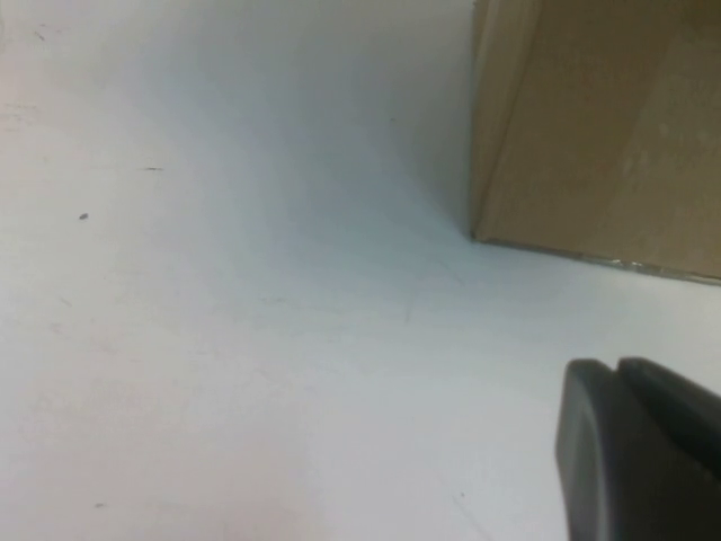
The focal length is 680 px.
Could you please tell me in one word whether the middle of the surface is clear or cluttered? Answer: Clear
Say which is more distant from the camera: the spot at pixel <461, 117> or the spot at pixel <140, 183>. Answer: The spot at pixel <461, 117>
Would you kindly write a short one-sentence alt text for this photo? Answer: A brown cardboard box sits on a scuffed white surface, with a dark gripper part at the lower right.
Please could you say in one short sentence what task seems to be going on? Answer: The gripper may be approaching or moving away from a cardboard box, but the exact task isn't clear from this photo.
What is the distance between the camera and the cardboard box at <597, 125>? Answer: 266 millimetres
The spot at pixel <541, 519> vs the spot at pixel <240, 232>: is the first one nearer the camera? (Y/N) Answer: Y
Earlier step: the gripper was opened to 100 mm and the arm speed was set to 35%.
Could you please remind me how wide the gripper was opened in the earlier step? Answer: 100 mm
